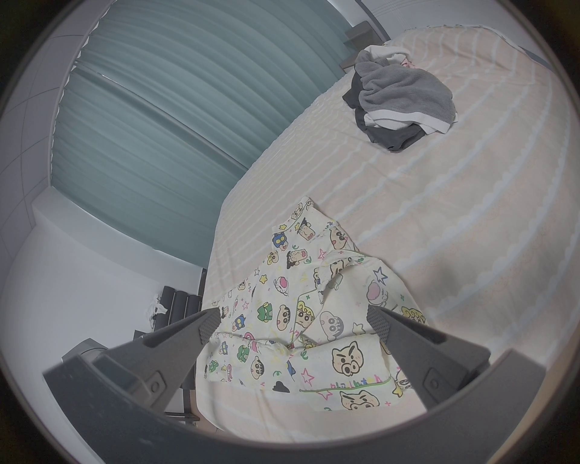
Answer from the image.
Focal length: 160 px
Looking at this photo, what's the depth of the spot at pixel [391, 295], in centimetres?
roughly 18.2 centimetres
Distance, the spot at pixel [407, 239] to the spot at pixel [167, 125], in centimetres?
roughly 168.8 centimetres
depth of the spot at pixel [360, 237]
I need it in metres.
roughly 0.267 metres
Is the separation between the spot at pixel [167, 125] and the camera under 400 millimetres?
nope
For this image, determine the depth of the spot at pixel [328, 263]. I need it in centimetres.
roughly 25.0 centimetres
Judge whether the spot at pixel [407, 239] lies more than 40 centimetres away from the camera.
nope
